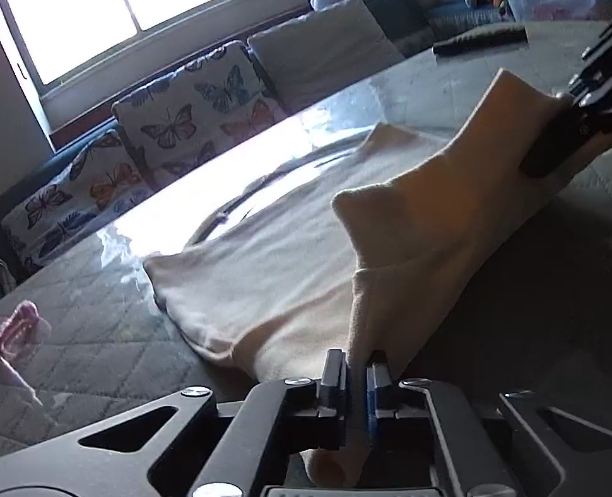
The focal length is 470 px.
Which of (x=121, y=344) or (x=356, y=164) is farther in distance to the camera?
(x=356, y=164)

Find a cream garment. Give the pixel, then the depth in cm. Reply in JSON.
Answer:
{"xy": [289, 259], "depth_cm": 35.6}

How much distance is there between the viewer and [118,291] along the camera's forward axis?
0.44 meters

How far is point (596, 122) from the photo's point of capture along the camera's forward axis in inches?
6.65

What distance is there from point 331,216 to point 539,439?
0.32 m

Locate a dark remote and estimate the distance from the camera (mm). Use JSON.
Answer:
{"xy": [479, 41], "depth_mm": 699}

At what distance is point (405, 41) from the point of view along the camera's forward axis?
2.13m

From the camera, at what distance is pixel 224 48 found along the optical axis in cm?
183.6

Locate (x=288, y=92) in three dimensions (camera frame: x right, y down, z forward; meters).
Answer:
(-0.087, -0.677, 1.970)

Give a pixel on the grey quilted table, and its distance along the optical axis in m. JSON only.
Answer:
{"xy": [88, 328], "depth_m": 0.398}

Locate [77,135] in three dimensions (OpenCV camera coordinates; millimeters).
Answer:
(-1101, -531, 2009)

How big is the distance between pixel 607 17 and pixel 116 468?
186.9cm

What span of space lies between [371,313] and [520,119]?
0.388 ft

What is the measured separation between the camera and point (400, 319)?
0.16 meters

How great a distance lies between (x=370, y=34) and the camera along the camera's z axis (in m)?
2.02

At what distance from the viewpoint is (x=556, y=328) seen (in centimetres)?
19.9

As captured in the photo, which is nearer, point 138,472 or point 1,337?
point 138,472

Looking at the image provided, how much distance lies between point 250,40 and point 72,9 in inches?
51.97

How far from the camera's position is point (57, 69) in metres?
2.36
